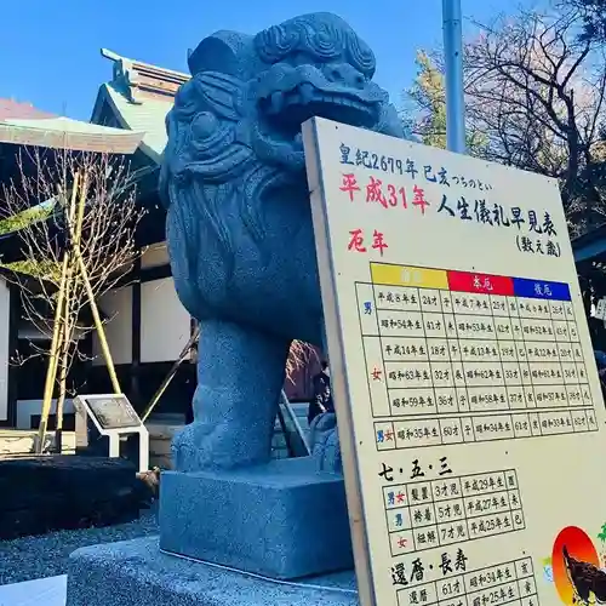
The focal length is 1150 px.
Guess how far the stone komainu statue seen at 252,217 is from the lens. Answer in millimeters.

It's roughly 3285 mm from the lens.

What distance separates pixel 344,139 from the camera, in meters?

2.880 m.

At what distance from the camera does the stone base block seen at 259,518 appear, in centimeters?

319.5 cm from the camera.

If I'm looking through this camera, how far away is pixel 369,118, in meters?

About 3.256 m from the camera.

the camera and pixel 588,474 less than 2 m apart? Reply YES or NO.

NO.

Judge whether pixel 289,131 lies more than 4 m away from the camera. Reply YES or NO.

NO.

